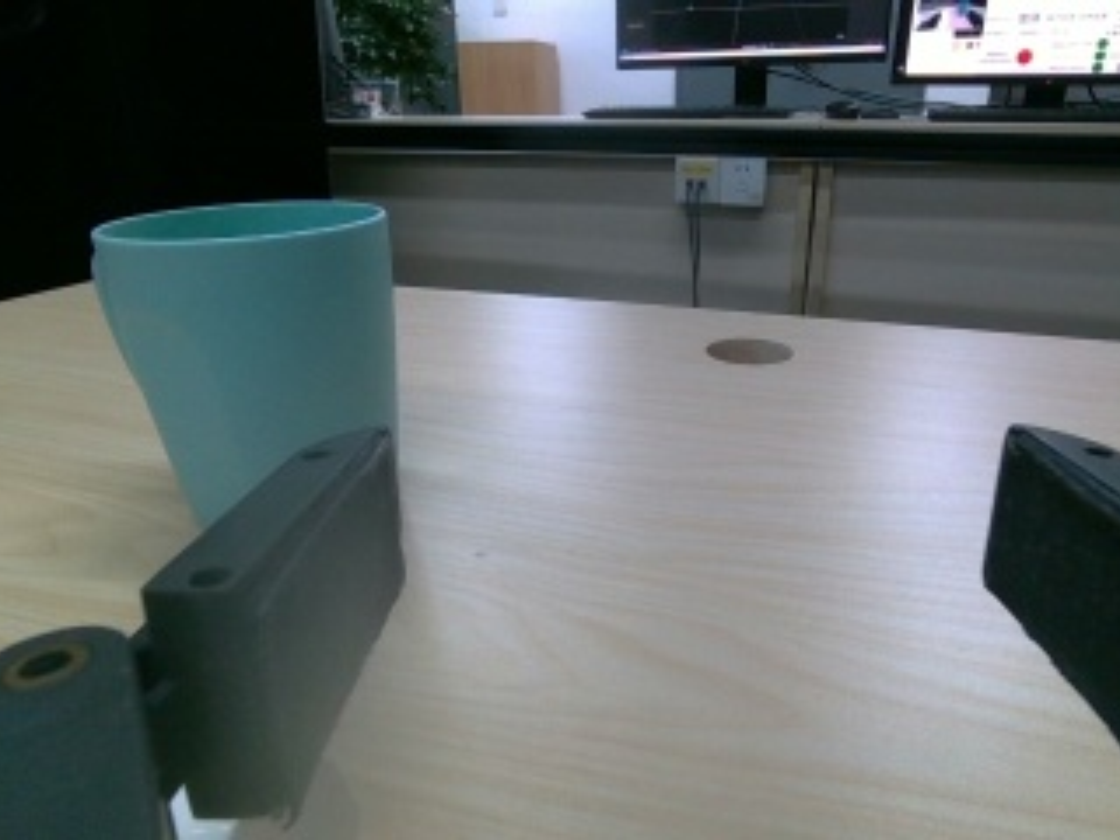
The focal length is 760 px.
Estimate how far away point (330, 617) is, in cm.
7.7
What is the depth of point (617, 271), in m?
1.56
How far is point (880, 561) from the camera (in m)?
0.24
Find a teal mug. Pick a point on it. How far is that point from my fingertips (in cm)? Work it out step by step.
Where the fingertips would meet: at (688, 478), depth ≈ 11.2 cm
Teal mug: at (246, 288), depth ≈ 21.3 cm
Forward = object depth - fingertip depth = 21.3 - 11.2 = 10.1 cm
Right of the fingertips ≈ -11.6 cm
Down from the fingertips ≈ -4.6 cm
Distance = √(forward² + right² + down²) = √(10.1² + (-11.6)² + (-4.6)²) = 16.1 cm
